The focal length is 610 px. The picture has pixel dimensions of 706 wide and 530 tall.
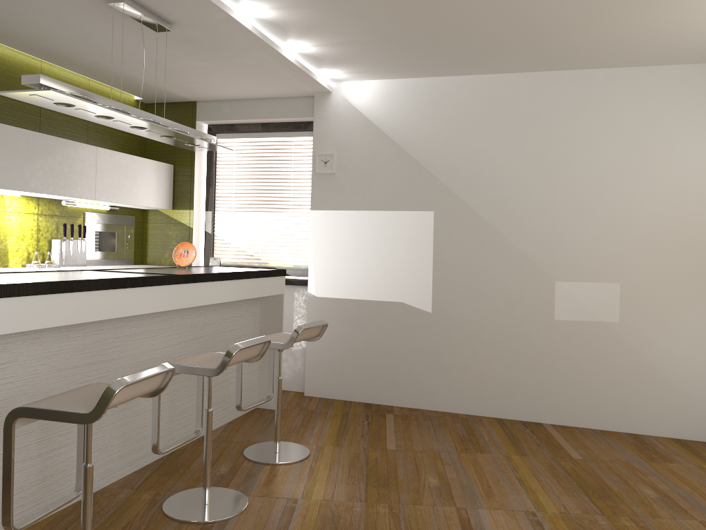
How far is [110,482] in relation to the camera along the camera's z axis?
3310 millimetres

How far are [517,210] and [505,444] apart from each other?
1.80 metres

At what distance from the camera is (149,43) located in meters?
4.16

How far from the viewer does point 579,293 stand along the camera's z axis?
15.5 ft

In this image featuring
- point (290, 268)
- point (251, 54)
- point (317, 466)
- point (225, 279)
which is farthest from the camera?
point (290, 268)

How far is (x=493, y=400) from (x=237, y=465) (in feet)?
7.30

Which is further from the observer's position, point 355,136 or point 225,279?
point 355,136

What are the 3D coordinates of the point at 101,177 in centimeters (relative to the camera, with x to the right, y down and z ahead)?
(-204, -71, 497)

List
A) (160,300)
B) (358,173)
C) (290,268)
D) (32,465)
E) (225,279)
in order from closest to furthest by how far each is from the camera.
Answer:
(32,465) → (160,300) → (225,279) → (358,173) → (290,268)

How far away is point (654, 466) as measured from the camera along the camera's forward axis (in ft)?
12.8

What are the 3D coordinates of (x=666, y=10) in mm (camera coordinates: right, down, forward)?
(1803, -1465, 3517)

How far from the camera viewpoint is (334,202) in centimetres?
531

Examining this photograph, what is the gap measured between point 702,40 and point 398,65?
2072 millimetres

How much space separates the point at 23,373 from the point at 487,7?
312 centimetres

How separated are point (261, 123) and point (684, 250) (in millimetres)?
3767

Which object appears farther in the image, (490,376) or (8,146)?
(490,376)

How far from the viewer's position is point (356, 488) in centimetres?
337

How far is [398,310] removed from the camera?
16.9 feet

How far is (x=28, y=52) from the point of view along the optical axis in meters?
4.48

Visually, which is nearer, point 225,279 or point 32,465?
point 32,465

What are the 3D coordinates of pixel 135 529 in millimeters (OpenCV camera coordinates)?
(-995, 1209, 2796)

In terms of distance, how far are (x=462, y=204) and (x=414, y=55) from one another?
123cm

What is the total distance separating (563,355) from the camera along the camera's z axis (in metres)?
4.76
